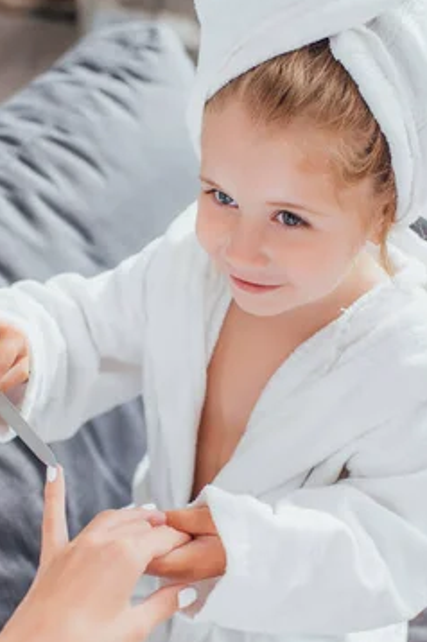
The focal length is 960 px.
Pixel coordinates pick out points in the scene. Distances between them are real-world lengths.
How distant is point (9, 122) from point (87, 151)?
4.4 inches

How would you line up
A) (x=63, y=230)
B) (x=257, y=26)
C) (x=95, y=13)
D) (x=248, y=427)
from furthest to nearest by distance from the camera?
(x=95, y=13)
(x=63, y=230)
(x=248, y=427)
(x=257, y=26)

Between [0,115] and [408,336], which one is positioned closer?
[408,336]

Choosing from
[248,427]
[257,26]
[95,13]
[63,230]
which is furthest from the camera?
[95,13]

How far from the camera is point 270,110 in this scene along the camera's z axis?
68cm

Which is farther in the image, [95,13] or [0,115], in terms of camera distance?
[95,13]

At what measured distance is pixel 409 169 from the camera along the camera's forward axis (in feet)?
2.29

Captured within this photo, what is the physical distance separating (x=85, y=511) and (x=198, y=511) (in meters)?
0.33

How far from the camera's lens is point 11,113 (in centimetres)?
121

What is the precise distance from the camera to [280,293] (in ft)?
2.46

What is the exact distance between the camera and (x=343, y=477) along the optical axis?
80 cm

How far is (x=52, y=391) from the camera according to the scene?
0.87 meters

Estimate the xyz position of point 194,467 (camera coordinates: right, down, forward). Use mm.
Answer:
(-18, 137, 887)

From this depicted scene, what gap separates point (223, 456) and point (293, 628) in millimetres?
193

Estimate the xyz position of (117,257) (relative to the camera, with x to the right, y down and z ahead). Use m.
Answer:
(-0.11, -0.07, 1.12)

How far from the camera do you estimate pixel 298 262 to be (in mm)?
723

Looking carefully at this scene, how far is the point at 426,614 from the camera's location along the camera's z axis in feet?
3.48

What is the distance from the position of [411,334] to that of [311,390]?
0.09m

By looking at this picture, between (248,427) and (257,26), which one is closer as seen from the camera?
(257,26)

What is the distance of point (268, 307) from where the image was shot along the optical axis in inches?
30.0

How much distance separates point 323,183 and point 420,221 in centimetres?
54

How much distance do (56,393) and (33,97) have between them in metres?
0.52

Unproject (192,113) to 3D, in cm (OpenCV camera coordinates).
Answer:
(-2, -16, 76)
